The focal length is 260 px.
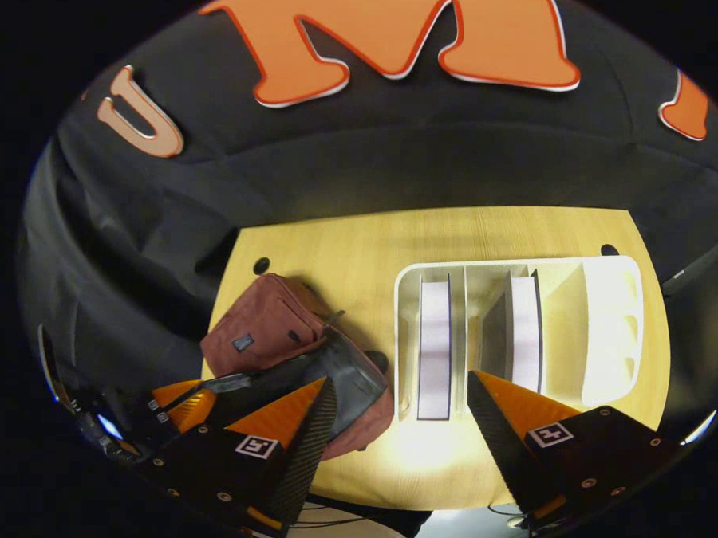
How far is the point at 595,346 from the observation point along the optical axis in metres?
0.20

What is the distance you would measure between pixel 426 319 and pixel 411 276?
10.4cm

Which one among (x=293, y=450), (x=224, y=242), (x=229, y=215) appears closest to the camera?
(x=293, y=450)

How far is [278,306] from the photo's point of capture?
430 mm

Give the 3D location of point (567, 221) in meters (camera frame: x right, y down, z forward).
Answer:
(0.477, -0.130, 0.440)

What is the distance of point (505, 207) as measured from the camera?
506 millimetres

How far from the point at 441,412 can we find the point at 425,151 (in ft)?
1.19

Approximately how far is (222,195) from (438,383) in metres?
0.55

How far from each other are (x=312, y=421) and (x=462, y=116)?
0.35 metres

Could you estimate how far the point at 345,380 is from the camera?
39.2 centimetres

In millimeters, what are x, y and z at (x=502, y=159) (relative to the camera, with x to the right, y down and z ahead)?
(210, -190, 310)

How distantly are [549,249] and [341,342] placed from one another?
466 mm

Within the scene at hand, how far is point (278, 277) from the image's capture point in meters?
0.45

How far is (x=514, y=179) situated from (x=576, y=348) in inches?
12.86

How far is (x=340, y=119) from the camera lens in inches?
10.82

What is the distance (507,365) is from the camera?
19.6 cm

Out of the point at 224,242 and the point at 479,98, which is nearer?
the point at 479,98

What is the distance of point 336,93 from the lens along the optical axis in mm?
230

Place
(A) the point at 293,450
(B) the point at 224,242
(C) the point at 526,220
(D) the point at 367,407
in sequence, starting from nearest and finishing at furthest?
1. (A) the point at 293,450
2. (D) the point at 367,407
3. (C) the point at 526,220
4. (B) the point at 224,242

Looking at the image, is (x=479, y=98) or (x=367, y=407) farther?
(x=367, y=407)

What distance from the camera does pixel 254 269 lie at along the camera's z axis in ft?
2.04

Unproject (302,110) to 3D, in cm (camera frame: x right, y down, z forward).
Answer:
(-7.7, -22.4, 25.9)

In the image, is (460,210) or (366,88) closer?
(366,88)
